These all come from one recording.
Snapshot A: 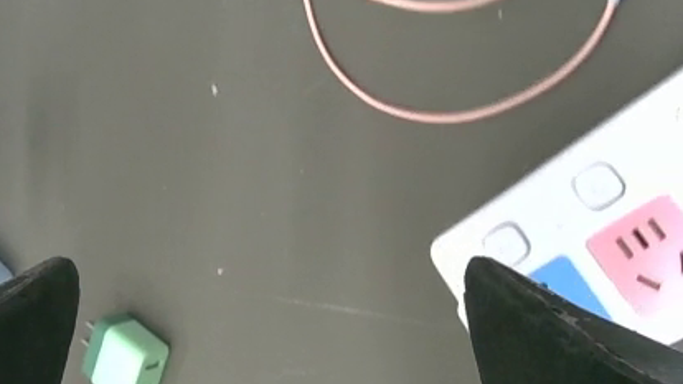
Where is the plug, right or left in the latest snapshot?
left
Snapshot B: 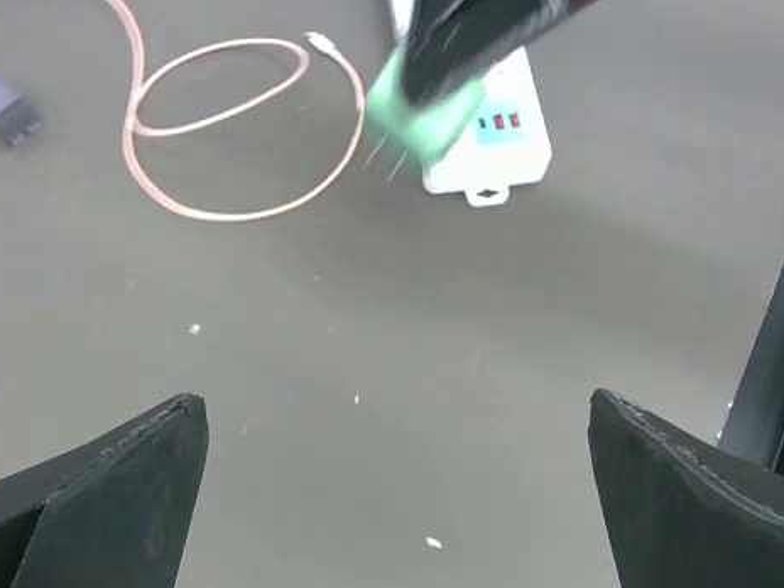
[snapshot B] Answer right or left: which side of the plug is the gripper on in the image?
right
